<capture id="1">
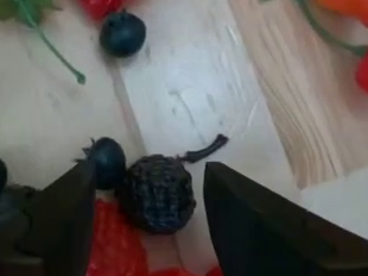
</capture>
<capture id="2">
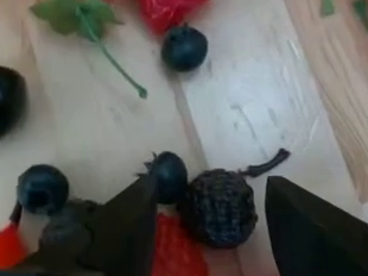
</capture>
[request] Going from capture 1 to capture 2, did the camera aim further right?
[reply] no
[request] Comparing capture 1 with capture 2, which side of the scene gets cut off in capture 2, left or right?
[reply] right
